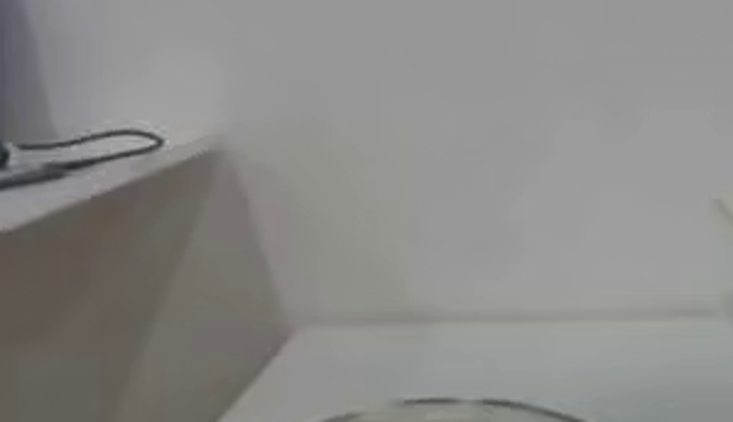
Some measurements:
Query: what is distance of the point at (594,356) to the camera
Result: 69.3 centimetres from the camera.
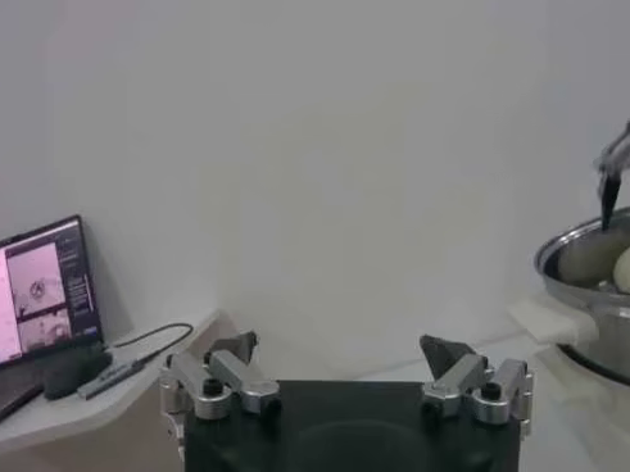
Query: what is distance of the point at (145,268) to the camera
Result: 86.4 centimetres from the camera.
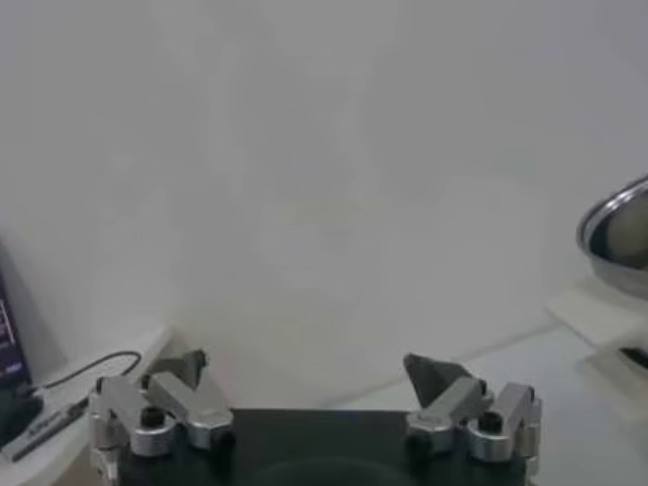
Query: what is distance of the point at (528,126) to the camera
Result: 69.8 centimetres from the camera.
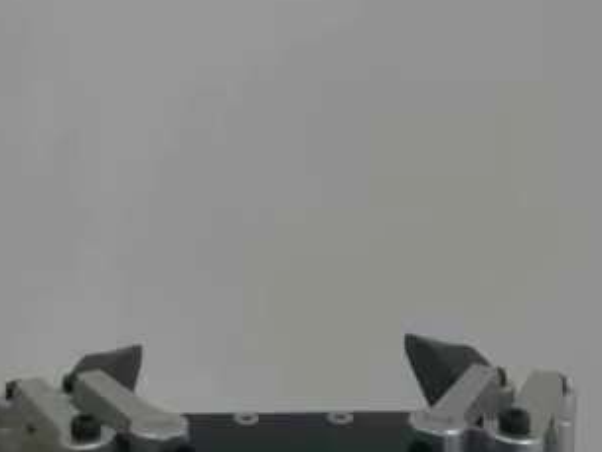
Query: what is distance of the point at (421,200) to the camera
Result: 57.3 centimetres from the camera.
